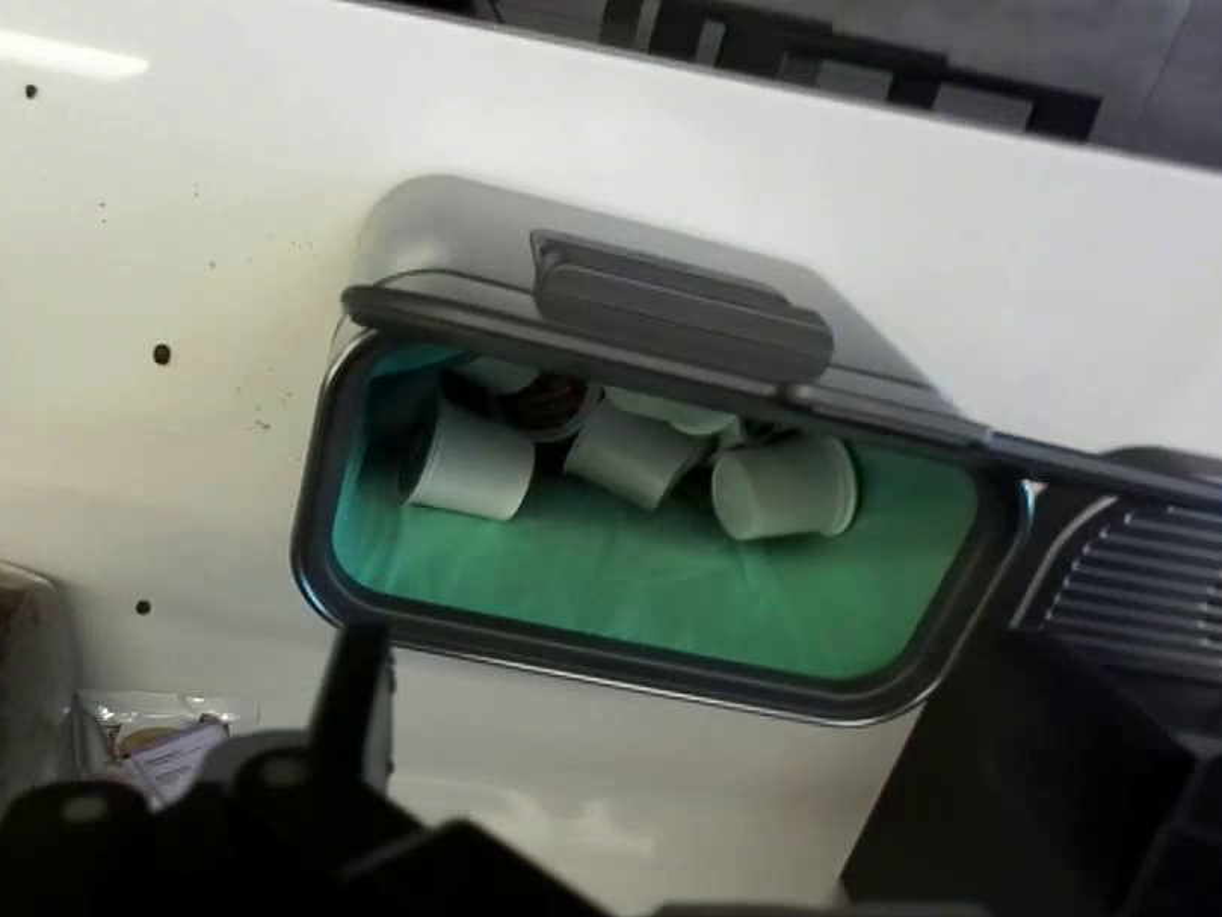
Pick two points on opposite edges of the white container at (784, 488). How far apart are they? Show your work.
True size ≈ 6.1 cm
Edge pixels: (710, 490), (856, 483)
Apparent size = √((856 − 710)² + (490 − 483)²) = 146 px
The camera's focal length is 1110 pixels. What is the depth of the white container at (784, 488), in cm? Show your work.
Depth = focal length × true size ÷ apparent size = 1110 × 6.1 ÷ 146 = 46.4 cm
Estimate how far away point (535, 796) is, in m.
0.71
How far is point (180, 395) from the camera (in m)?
0.57
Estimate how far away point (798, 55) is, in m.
0.86
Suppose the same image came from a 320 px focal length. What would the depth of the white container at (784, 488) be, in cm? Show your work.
Depth = focal length × true size ÷ apparent size = 320 × 6.1 ÷ 146 = 13.4 cm
